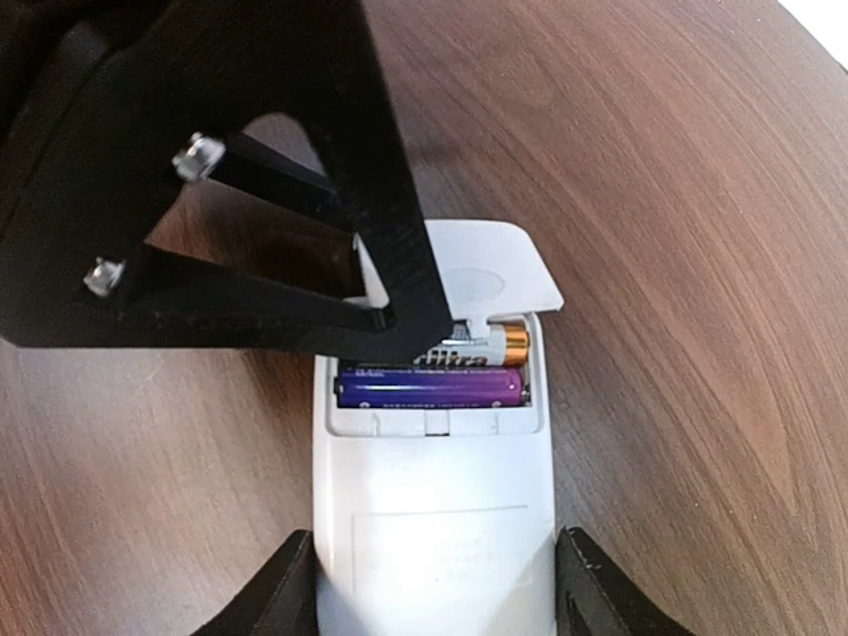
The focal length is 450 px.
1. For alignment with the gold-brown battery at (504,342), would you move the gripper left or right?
Right
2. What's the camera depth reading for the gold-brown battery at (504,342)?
10.3cm
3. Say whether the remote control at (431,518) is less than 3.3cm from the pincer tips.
Yes
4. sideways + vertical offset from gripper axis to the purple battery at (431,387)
Left by 0.2cm; up by 3.3cm
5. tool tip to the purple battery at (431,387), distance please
3.9cm
